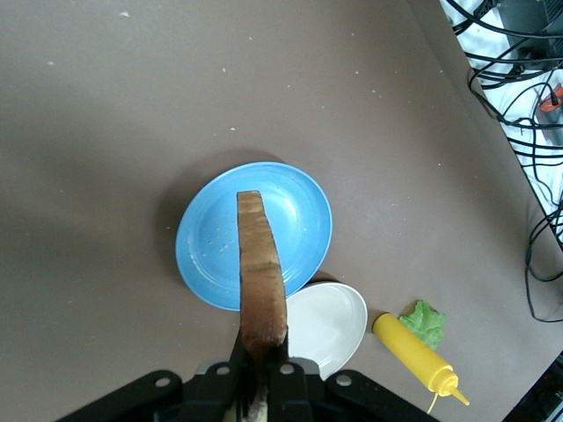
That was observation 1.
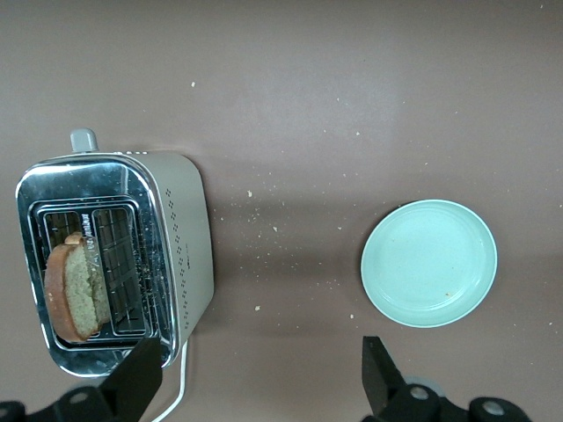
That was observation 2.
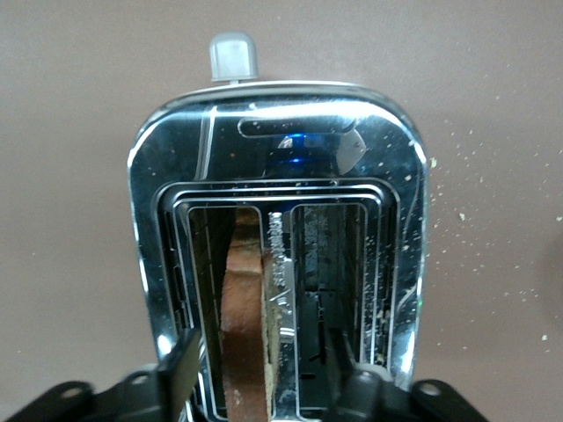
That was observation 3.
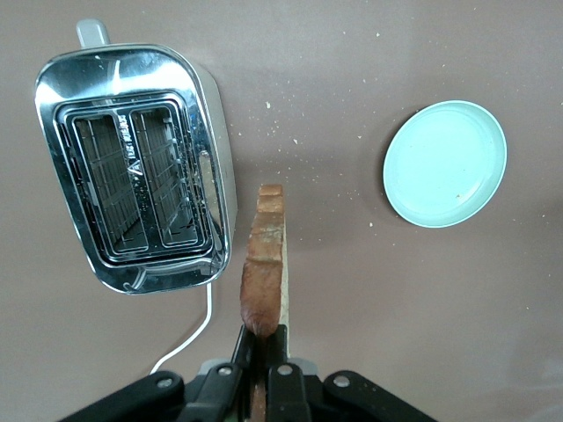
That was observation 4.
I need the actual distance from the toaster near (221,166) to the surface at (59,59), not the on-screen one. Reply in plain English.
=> Around 16.6 centimetres.
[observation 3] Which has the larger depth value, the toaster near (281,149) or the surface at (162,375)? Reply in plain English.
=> Probably the toaster near (281,149).
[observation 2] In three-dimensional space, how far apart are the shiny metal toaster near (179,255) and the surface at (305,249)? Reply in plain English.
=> I get 21.0 centimetres.
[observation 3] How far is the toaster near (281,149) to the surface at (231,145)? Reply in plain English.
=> My estimate is 2.3 centimetres.
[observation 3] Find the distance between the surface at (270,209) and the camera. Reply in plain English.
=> Approximately 16.6 centimetres.
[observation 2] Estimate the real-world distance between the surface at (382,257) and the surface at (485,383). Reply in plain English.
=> Somewhere around 28.4 centimetres.
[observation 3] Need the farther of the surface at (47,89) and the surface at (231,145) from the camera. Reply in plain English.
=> Farther: the surface at (47,89)
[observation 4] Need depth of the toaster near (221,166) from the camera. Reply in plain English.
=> The camera is 35.6 centimetres from the toaster near (221,166).
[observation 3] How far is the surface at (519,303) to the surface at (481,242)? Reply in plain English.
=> Just about 9.2 centimetres.
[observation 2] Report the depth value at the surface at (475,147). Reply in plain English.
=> 49.0 centimetres, roughly.
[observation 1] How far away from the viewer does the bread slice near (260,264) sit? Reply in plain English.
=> The camera is 14.5 centimetres from the bread slice near (260,264).
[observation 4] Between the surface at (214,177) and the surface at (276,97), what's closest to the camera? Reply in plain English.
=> Looks like the surface at (214,177).
